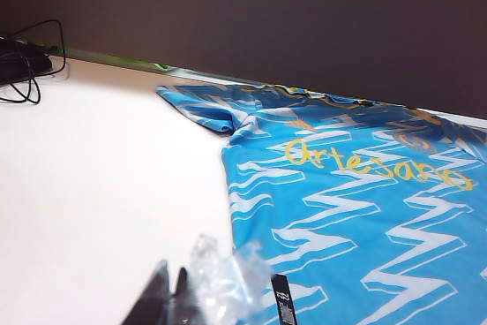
| fingertip plane to the jersey (centimetres) | 31.3 |
| lateral correction for the jersey | right |
